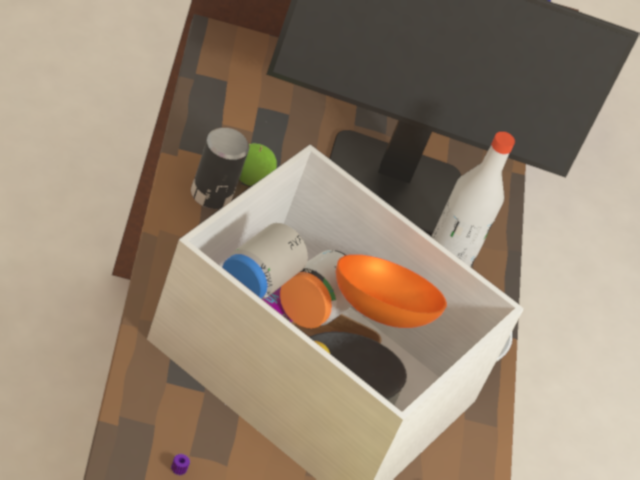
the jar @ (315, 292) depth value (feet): 9
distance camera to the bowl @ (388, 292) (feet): 9
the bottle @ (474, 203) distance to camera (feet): 10
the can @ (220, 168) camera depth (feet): 10
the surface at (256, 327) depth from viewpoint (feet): 9
